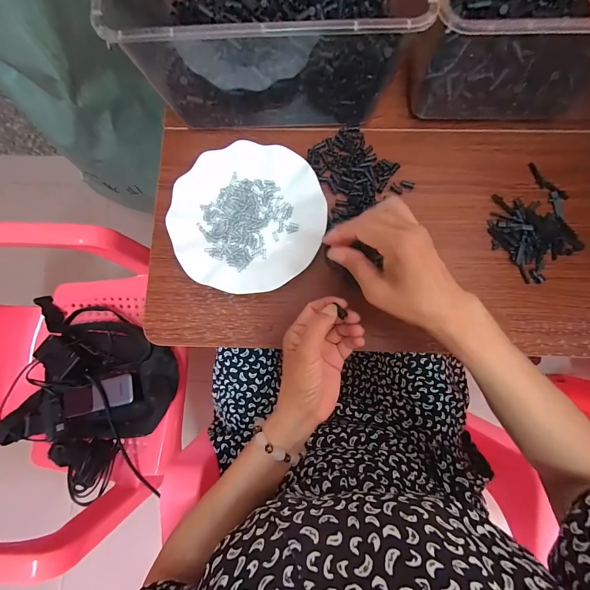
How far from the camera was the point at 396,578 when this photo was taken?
0.601 ft

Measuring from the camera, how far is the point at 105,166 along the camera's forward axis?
690 mm

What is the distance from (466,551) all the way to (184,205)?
411mm

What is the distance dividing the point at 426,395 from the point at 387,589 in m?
0.298

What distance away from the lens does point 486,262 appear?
37.1 centimetres

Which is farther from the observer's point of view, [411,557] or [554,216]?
[554,216]

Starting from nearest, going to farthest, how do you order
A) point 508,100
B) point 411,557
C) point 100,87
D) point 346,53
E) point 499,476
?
point 411,557 → point 346,53 → point 508,100 → point 499,476 → point 100,87

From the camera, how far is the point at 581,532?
8.77 inches

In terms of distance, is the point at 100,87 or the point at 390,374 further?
the point at 100,87

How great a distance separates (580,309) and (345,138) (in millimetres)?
357

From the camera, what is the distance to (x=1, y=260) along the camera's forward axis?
73.6 cm

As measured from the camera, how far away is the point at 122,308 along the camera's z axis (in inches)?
23.62

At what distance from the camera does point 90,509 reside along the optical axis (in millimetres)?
478

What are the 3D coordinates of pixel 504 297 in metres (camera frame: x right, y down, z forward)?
(0.256, 0.003, 0.366)

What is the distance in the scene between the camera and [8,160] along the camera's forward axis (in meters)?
1.014

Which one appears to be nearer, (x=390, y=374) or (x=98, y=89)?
(x=390, y=374)

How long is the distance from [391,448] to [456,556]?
0.653 ft

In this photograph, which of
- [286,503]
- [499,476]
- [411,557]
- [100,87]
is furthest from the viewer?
[100,87]

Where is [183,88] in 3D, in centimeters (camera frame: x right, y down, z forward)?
(-13.3, -24.6, 35.6)

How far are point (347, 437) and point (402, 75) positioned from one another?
1.583 feet

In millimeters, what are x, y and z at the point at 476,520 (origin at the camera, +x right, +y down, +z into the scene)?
(142, 177, 235)

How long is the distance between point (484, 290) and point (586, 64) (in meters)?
0.318

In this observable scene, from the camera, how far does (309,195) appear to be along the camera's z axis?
366mm
